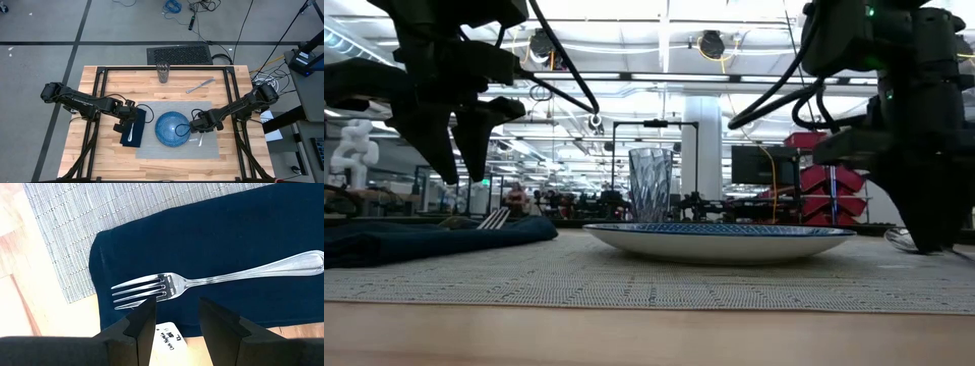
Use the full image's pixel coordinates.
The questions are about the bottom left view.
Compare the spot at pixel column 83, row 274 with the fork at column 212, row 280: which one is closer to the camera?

The fork at column 212, row 280 sits closer.

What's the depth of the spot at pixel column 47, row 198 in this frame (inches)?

Estimated at 7.4 in.

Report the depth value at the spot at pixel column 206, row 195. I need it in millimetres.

Its depth is about 158 mm.

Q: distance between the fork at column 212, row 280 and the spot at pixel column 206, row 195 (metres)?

0.082 m or so.

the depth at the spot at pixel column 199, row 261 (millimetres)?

I'd estimate 159 mm.

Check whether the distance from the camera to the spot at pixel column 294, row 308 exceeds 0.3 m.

No

